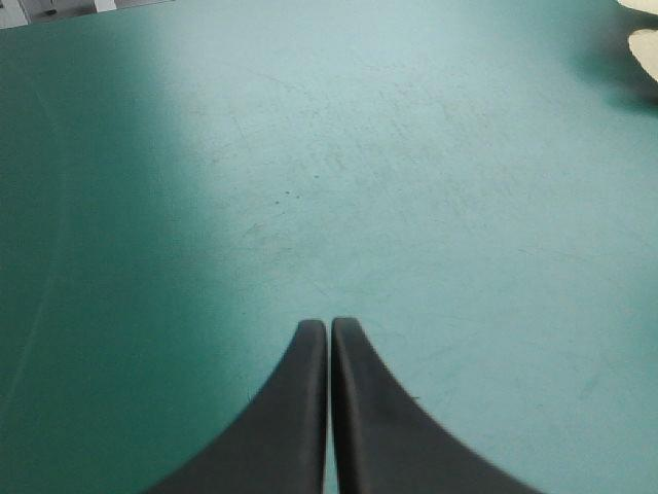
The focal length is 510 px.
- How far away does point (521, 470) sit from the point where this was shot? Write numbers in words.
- twenty-five centimetres
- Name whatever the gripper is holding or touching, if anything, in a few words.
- Nothing visible between the fingers.
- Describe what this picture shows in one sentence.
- A mostly bare, teal-green surface with a few small dark specks and scuffs is seen from above, with two dark gripper fingers at the bottom and part of a pale object at the top right corner.
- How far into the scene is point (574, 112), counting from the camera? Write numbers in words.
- forty-six centimetres
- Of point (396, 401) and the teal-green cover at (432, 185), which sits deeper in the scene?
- the teal-green cover at (432, 185)
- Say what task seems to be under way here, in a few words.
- No clear task is visible.
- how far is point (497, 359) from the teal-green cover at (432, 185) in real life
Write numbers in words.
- fifteen centimetres
